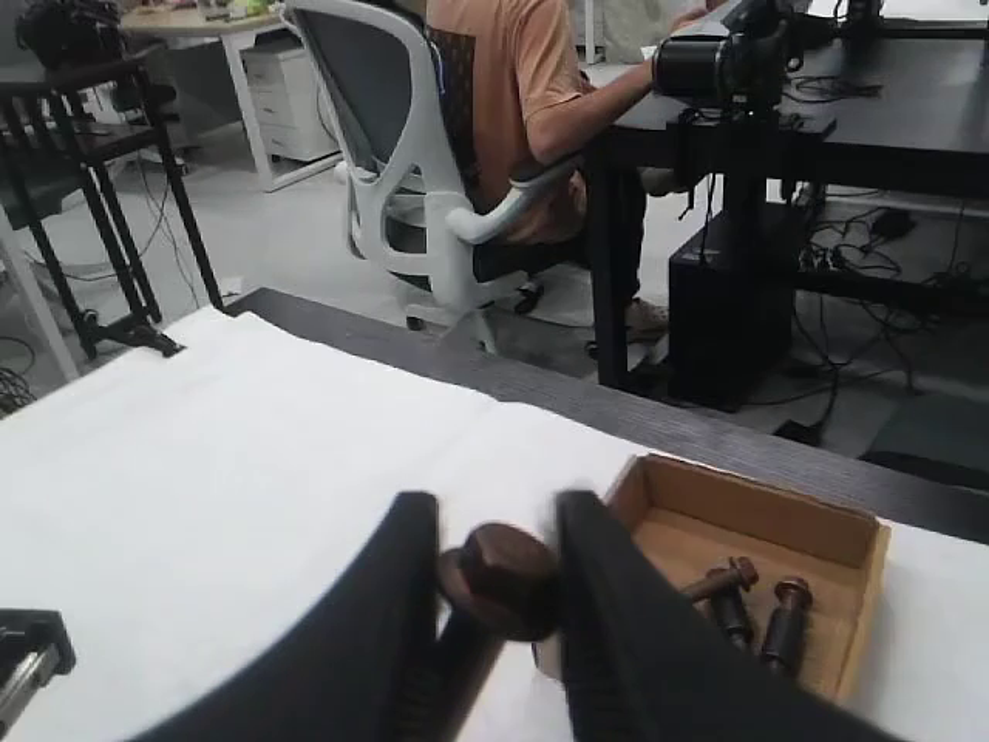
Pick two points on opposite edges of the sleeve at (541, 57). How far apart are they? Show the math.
Actual size ≈ 11.3 cm
Edges: (515, 63), (575, 50)
Size in pixels = √((575 - 515)² + (63 - 50)²) = 61 px
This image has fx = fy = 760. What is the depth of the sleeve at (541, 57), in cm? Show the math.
Depth = focal length · actual size / size in pixels = 760 · 11.3 / 61 = 140.8 cm
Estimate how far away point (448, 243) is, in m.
1.585
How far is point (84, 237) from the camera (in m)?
3.078
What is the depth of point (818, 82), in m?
1.429
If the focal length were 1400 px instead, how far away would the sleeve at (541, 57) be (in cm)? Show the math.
Depth = focal length · actual size / size in pixels = 1400 · 11.3 / 61 = 259.3 cm
